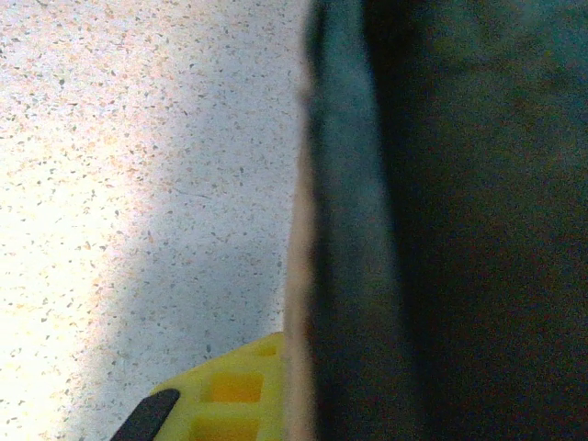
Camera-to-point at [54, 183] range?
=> approx. 23.6 centimeters
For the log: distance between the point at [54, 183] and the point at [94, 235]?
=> approx. 4.3 centimeters
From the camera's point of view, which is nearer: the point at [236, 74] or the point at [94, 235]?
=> the point at [94, 235]
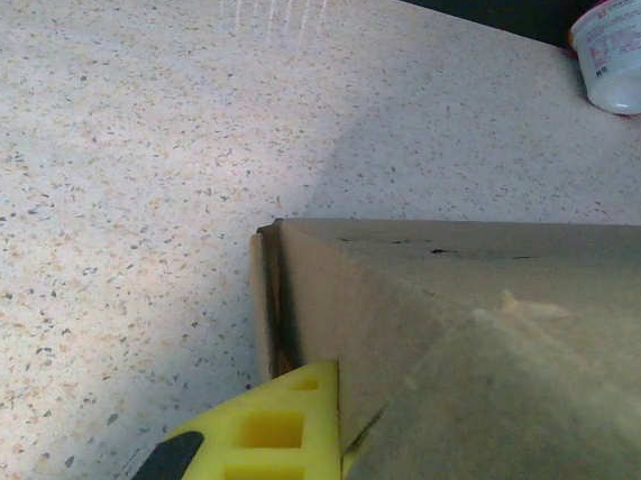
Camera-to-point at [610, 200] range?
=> approx. 33.6 centimeters
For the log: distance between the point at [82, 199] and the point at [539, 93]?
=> approx. 40.0 centimeters
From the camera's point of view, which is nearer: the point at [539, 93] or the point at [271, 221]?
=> the point at [271, 221]
